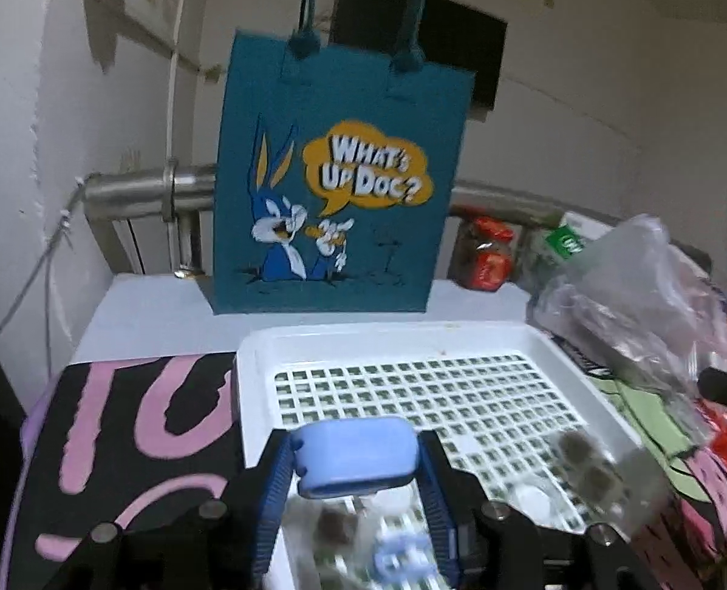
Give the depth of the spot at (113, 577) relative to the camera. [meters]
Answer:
Roughly 0.042 m from the viewpoint.
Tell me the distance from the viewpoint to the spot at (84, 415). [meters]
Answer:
That's 0.222 m.
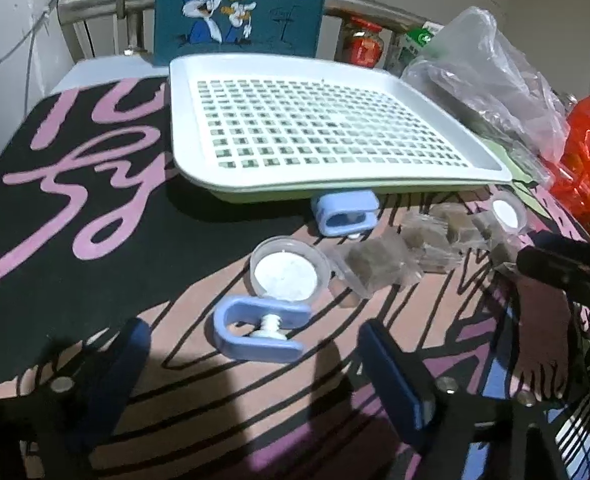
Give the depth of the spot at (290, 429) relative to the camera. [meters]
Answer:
Roughly 0.111 m from the viewpoint.
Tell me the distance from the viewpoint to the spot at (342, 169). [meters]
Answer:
That's 0.180 m.
